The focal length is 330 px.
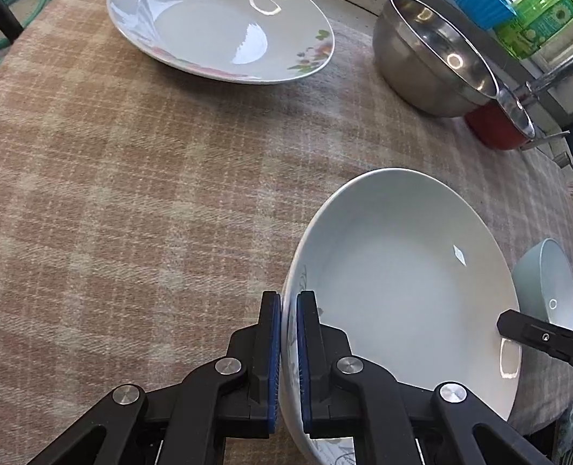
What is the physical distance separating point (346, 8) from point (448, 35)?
169mm

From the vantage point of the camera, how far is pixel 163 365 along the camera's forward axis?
149 millimetres

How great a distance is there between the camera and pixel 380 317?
0.550 feet

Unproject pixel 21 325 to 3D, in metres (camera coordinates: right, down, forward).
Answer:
(-0.133, 0.049, 0.123)

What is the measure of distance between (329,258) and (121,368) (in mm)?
116

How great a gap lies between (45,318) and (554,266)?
0.422 m

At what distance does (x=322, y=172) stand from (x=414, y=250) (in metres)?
0.082

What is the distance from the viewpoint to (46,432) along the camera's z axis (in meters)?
0.111

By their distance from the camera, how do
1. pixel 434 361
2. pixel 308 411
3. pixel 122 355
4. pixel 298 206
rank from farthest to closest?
pixel 298 206 > pixel 434 361 > pixel 122 355 > pixel 308 411

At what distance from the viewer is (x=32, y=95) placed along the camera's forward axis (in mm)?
152

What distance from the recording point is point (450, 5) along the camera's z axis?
1.282ft

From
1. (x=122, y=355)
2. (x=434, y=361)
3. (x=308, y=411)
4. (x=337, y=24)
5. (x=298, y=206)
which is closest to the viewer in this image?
(x=308, y=411)

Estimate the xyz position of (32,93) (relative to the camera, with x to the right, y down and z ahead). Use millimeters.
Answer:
(-163, -86, 152)

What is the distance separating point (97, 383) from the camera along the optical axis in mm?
132

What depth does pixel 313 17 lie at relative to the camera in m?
0.244

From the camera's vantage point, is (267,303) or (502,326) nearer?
(267,303)

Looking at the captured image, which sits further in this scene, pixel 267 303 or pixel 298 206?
pixel 298 206

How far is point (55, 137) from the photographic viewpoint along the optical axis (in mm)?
156

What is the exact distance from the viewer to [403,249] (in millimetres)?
184

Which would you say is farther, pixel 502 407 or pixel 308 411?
pixel 502 407

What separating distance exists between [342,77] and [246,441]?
0.939 feet

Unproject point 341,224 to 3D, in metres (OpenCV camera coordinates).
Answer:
(0.026, -0.003, 0.156)
